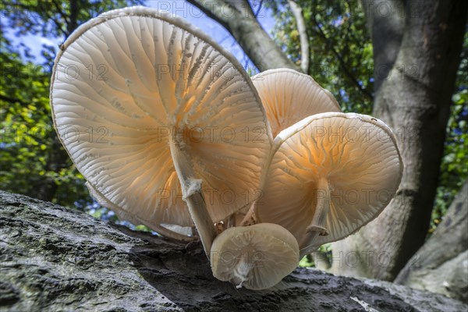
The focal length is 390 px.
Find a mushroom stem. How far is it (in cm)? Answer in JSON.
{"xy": [193, 196], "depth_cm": 11.6}
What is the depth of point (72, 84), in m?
0.114
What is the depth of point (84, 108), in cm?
11.9
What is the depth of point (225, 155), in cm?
12.9
